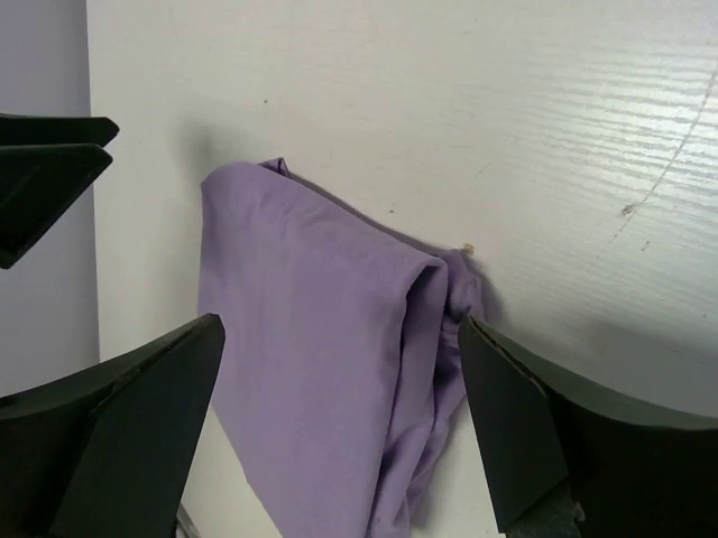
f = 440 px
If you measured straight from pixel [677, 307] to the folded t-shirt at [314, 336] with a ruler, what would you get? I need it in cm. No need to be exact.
I get 18 cm.
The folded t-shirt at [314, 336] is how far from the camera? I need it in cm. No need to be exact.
26 cm or so.
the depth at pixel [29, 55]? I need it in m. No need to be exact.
0.64 m from the camera.
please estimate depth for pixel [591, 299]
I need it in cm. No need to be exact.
Roughly 19 cm from the viewpoint.
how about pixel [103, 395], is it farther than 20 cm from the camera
no
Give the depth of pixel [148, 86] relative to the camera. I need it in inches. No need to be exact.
Estimated at 20 in.
